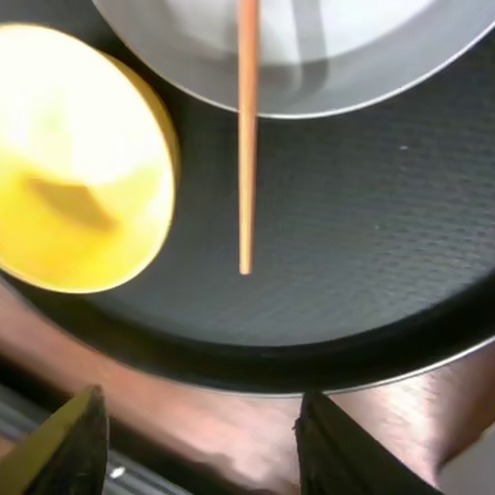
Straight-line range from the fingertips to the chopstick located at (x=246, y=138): 13.1 cm.
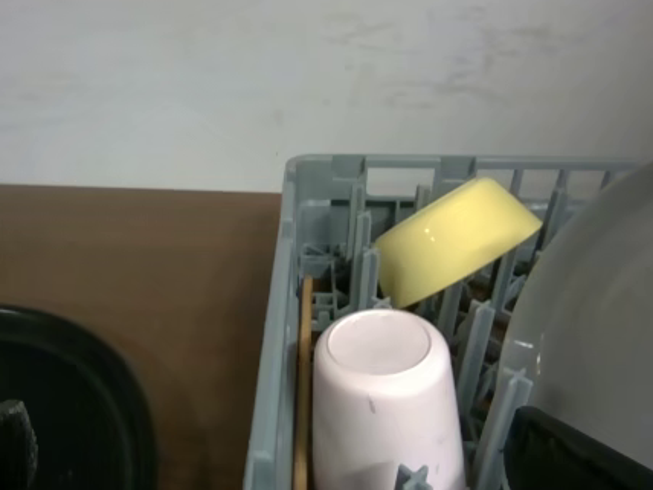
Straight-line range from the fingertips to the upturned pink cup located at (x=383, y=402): 11.7 cm.
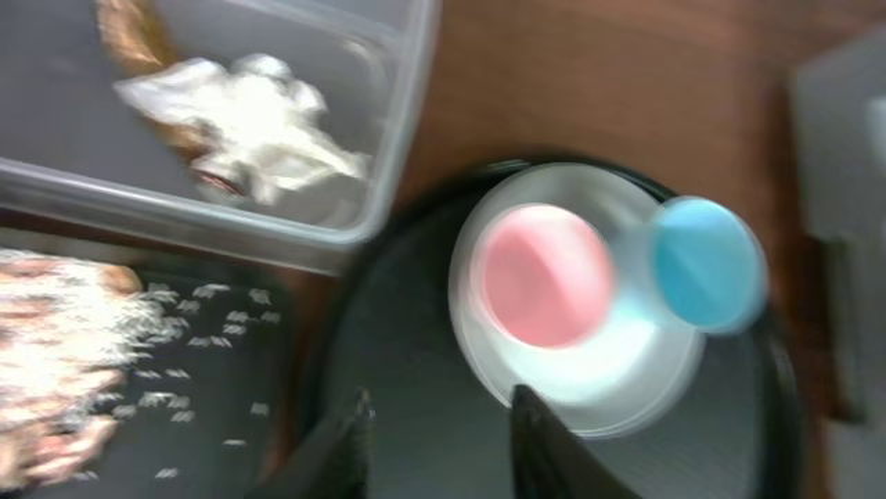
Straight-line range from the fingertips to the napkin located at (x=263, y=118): 23.1 cm.
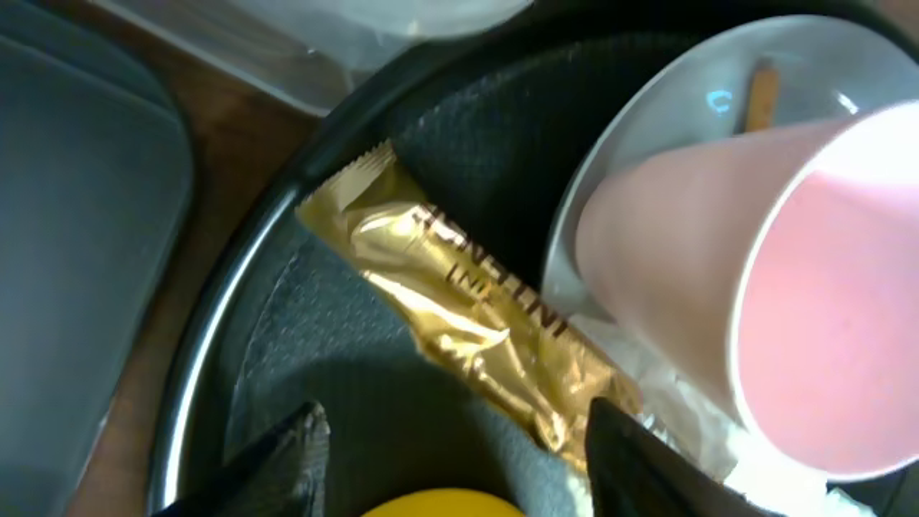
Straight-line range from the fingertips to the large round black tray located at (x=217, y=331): 7.6 cm.
